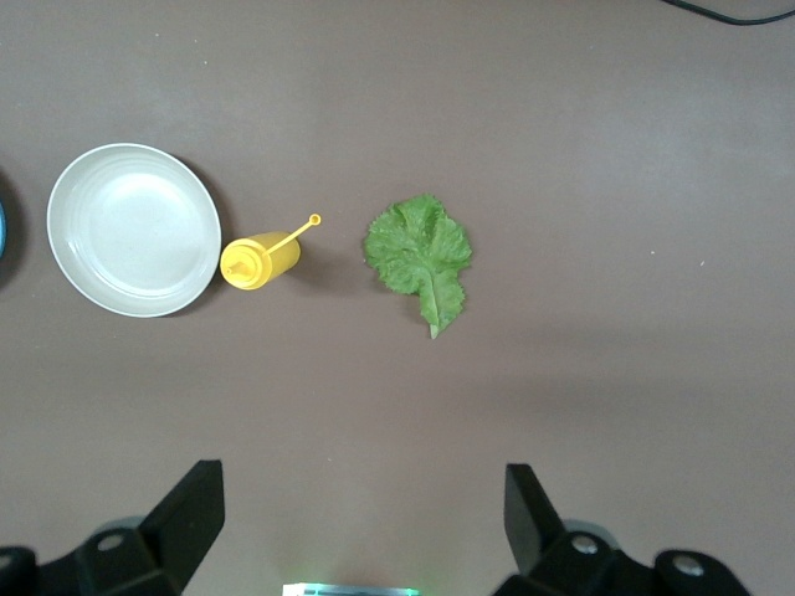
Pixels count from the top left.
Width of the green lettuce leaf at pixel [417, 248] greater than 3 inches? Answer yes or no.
yes

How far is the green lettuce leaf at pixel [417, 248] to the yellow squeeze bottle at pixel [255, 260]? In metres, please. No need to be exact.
approx 0.20 metres

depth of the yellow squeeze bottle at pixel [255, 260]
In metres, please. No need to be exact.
Close to 0.43 metres.

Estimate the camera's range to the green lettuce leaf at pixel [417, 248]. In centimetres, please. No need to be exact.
I'd say 57 centimetres.

